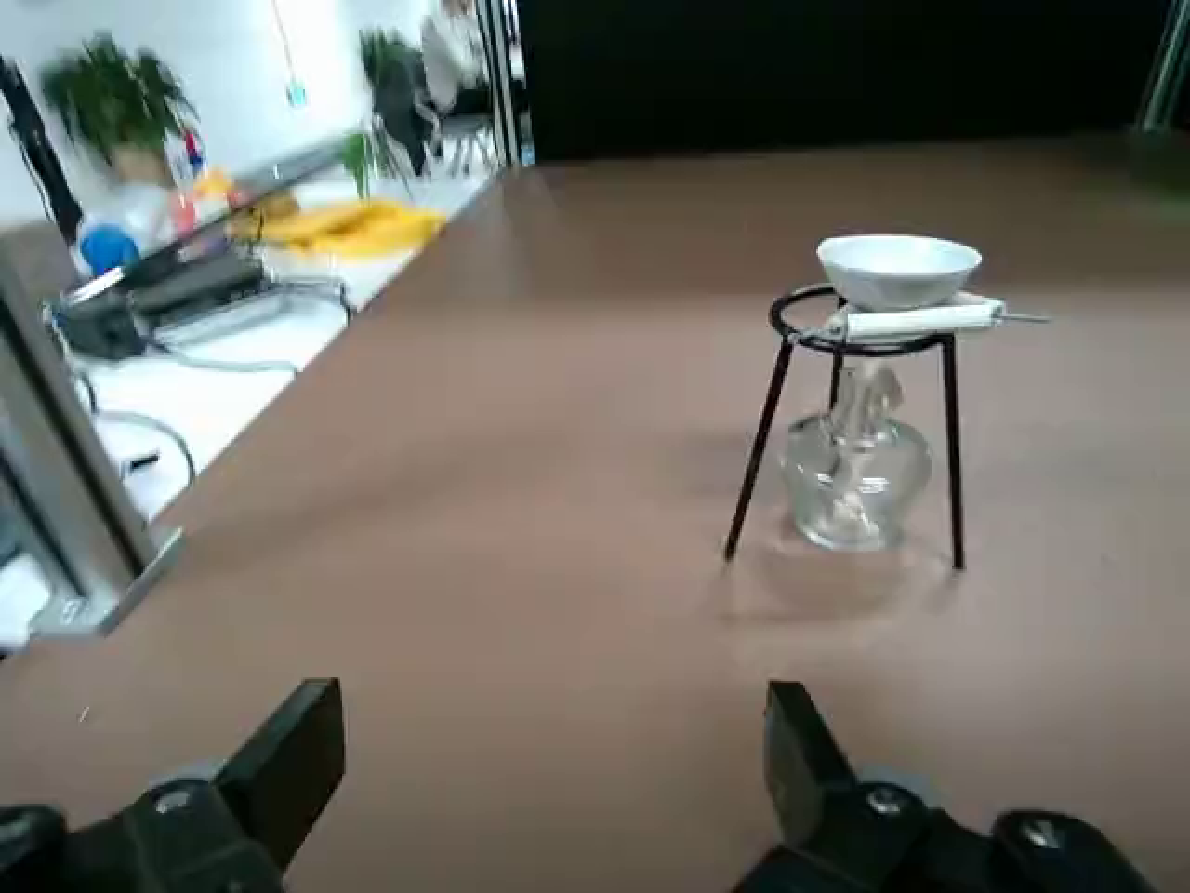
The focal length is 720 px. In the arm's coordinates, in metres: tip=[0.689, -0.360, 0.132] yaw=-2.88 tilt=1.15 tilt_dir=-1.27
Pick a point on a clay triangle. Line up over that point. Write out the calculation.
Clay triangle: at (917, 324)
Spot straight below the gripper: below the picture
Error right in the picture: about 0.139 m
Error up in the picture: about 0.178 m
Picture right, in the arm's axes = (cos(yaw), sin(yaw)) = (cos(-2.88), sin(-2.88)) = (-0.966, -0.259)
Picture up, in the arm's axes = (-sin(yaw), cos(yaw)) = (0.259, -0.966)
Move = error right * picture right + error up * picture up = 0.139 * (-0.966, -0.259) + 0.178 * (0.259, -0.966) = (-0.088, -0.208) m
New position = tip + move = (0.689, -0.360) + (-0.088, -0.208) = (0.601, -0.568) m
Length of the move = sqrt((-0.088)^2 + (-0.208)^2) = 0.226 m
Lined up already (within 0.02 m)? 0.226 >= 0.02, so no
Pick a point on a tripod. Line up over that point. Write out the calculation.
Tripod: at (952, 447)
Spot straight below the gripper: below the picture
Error right in the picture: about 0.175 m
Error up in the picture: about 0.204 m
Picture right, in the arm's axes = (cos(yaw), sin(yaw)) = (cos(-2.88), sin(-2.88)) = (-0.966, -0.259)
Picture up, in the arm's axes = (-sin(yaw), cos(yaw)) = (0.259, -0.966)
Move = error right * picture right + error up * picture up = 0.175 * (-0.966, -0.259) + 0.204 * (0.259, -0.966) = (-0.116, -0.242) m
New position = tip + move = (0.689, -0.360) + (-0.116, -0.242) = (0.573, -0.602) m
Length of the move = sqrt((-0.116)^2 + (-0.242)^2) = 0.268 m
Lined up already (within 0.02 m)? 0.268 >= 0.02, so no
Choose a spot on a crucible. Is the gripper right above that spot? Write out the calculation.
Crucible: at (897, 268)
Spot straight below the gripper: below the picture
Error right in the picture: about 0.131 m
Error up in the picture: about 0.189 m
Picture right, in the arm's axes = (cos(yaw), sin(yaw)) = (cos(-2.88), sin(-2.88)) = (-0.966, -0.259)
Picture up, in the arm's axes = (-sin(yaw), cos(yaw)) = (0.259, -0.966)
Move = error right * picture right + error up * picture up = 0.131 * (-0.966, -0.259) + 0.189 * (0.259, -0.966) = (-0.078, -0.217) m
New position = tip + move = (0.689, -0.360) + (-0.078, -0.217) = (0.611, -0.577) m
Length of the move = sqrt((-0.078)^2 + (-0.217)^2) = 0.231 m
Lined up (within 0.02 m)? 0.231 >= 0.02, so no
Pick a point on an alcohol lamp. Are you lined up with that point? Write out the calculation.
Alcohol lamp: at (854, 482)
Spot straight below the gripper: below the picture
Error right in the picture: about 0.130 m
Error up in the picture: about 0.211 m
Picture right, in the arm's axes = (cos(yaw), sin(yaw)) = (cos(-2.88), sin(-2.88)) = (-0.966, -0.259)
Picture up, in the arm's axes = (-sin(yaw), cos(yaw)) = (0.259, -0.966)
Move = error right * picture right + error up * picture up = 0.130 * (-0.966, -0.259) + 0.211 * (0.259, -0.966) = (-0.071, -0.237) m
New position = tip + move = (0.689, -0.360) + (-0.071, -0.237) = (0.618, -0.597) m
Length of the move = sqrt((-0.071)^2 + (-0.237)^2) = 0.247 m
Lined up (within 0.02 m)? 0.247 >= 0.02, so no
